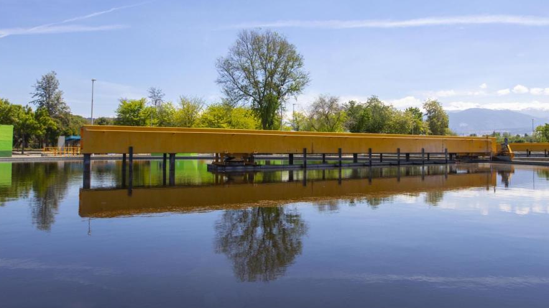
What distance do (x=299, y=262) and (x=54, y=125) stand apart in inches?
2560

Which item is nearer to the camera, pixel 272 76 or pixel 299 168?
pixel 299 168

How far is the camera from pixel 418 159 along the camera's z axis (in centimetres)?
4106

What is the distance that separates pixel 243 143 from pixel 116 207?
14065 millimetres

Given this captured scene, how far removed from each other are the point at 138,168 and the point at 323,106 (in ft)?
138

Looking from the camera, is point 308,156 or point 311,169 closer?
point 311,169

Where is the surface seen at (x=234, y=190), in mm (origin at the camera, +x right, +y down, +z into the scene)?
(-1447, 1323, 14774)

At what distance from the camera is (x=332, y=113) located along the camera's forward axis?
64.9 metres

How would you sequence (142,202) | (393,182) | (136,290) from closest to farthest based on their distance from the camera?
(136,290), (142,202), (393,182)

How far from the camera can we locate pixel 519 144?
5270cm

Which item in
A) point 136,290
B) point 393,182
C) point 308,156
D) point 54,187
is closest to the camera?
point 136,290

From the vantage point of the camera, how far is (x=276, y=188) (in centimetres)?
1580

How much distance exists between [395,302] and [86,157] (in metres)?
17.7

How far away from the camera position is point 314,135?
28012 mm

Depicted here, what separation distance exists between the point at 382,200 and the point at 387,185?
14.8 ft

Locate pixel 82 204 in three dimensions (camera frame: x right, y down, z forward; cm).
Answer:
(-532, 140, 1140)

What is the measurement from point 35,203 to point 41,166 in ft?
62.3

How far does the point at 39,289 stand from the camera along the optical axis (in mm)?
4916

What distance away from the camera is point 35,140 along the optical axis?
70.7 m

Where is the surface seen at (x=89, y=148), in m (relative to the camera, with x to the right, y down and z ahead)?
(-8.81, -0.28, 19.58)

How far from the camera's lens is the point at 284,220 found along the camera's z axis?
910cm

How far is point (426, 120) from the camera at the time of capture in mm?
72122

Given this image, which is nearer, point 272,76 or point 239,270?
point 239,270
